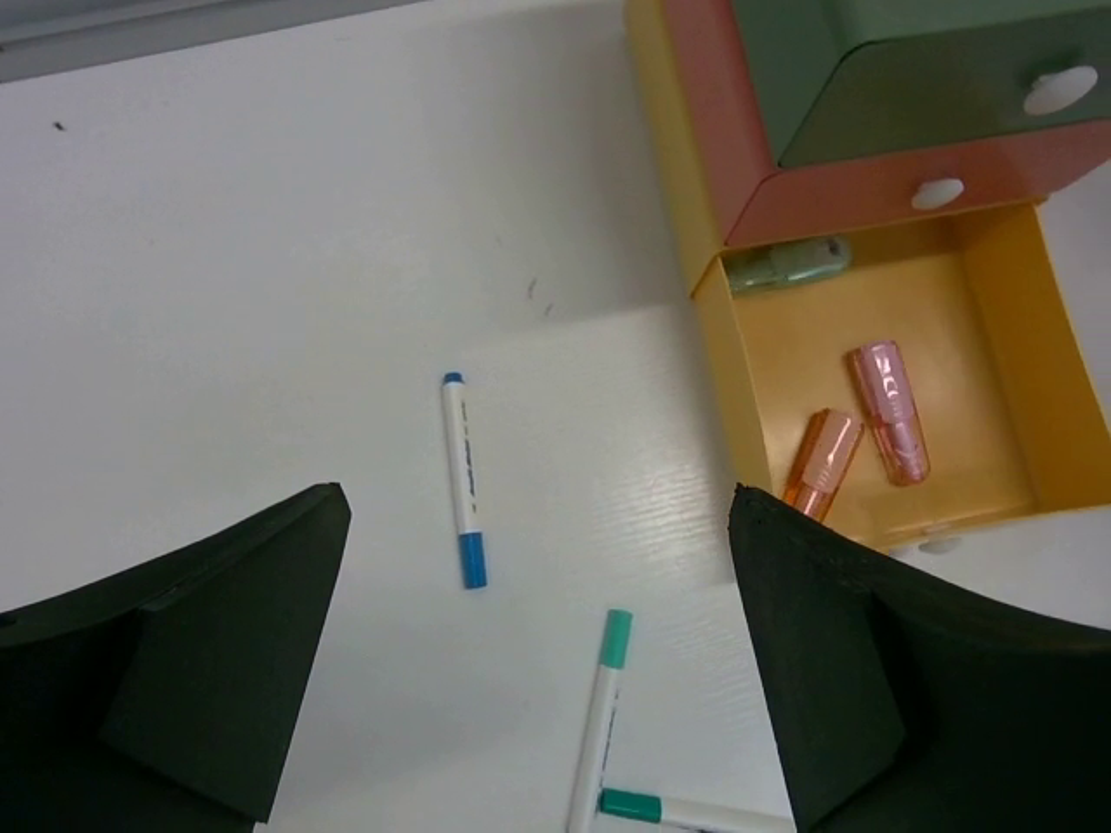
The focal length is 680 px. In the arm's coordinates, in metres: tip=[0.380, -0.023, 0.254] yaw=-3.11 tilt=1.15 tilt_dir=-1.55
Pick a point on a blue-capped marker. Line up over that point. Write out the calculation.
Blue-capped marker: at (473, 554)
Where the gripper would land: (544, 570)
Offset right in the image ≈ -0.040 m
Offset up in the image ≈ 0.008 m
Image right, in the arm's axes = (cos(yaw), sin(yaw)) = (cos(-3.11), sin(-3.11)) = (-1.000, -0.032)
Image up, in the arm's axes = (-sin(yaw), cos(yaw)) = (0.032, -1.000)
Move = offset right × image right + offset up × image up = -0.040 × (-1.000, -0.032) + 0.008 × (0.032, -1.000) = (0.040, -0.007) m
New position = tip + move = (0.380, -0.023) + (0.040, -0.007) = (0.420, -0.030) m
Distance to move = √(0.040² + (-0.007)²) = 0.041 m
Already lined up (within 0.02 m)? 0.041 ≥ 0.02, so no
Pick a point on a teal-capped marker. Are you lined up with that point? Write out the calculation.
Teal-capped marker: at (618, 620)
Where the gripper would land: (544, 570)
Offset right in the image ≈ 0.040 m
Offset up in the image ≈ -0.027 m
Image right, in the arm's axes = (cos(yaw), sin(yaw)) = (cos(-3.11), sin(-3.11)) = (-1.000, -0.032)
Image up, in the arm's axes = (-sin(yaw), cos(yaw)) = (0.032, -1.000)
Move = offset right × image right + offset up × image up = 0.040 × (-1.000, -0.032) + (-0.027) × (0.032, -1.000) = (-0.041, 0.026) m
New position = tip + move = (0.380, -0.023) + (-0.041, 0.026) = (0.339, 0.003) m
Distance to move = √((-0.041)² + 0.026²) = 0.049 m
Lined up (within 0.02 m)? 0.049 ≥ 0.02, so no
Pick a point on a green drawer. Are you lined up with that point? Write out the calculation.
Green drawer: at (854, 77)
Where the gripper would land: (544, 570)
Offset right in the image ≈ 0.101 m
Offset up in the image ≈ 0.139 m
Image right, in the arm's axes = (cos(yaw), sin(yaw)) = (cos(-3.11), sin(-3.11)) = (-1.000, -0.032)
Image up, in the arm's axes = (-sin(yaw), cos(yaw)) = (0.032, -1.000)
Move = offset right × image right + offset up × image up = 0.101 × (-1.000, -0.032) + 0.139 × (0.032, -1.000) = (-0.097, -0.142) m
New position = tip + move = (0.380, -0.023) + (-0.097, -0.142) = (0.283, -0.165) m
Distance to move = √((-0.097)² + (-0.142)²) = 0.172 m
Lined up (within 0.02 m)? 0.172 ≥ 0.02, so no
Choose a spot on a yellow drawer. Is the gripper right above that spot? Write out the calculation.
Yellow drawer: at (959, 287)
Where the gripper would land: (544, 570)
Offset right in the image ≈ 0.258 m
Offset up in the image ≈ 0.167 m
Image right, in the arm's axes = (cos(yaw), sin(yaw)) = (cos(-3.11), sin(-3.11)) = (-1.000, -0.032)
Image up, in the arm's axes = (-sin(yaw), cos(yaw)) = (0.032, -1.000)
Move = offset right × image right + offset up × image up = 0.258 × (-1.000, -0.032) + 0.167 × (0.032, -1.000) = (-0.253, -0.175) m
New position = tip + move = (0.380, -0.023) + (-0.253, -0.175) = (0.127, -0.198) m
Distance to move = √((-0.253)² + (-0.175)²) = 0.308 m
Lined up (within 0.02 m)? 0.308 ≥ 0.02, so no
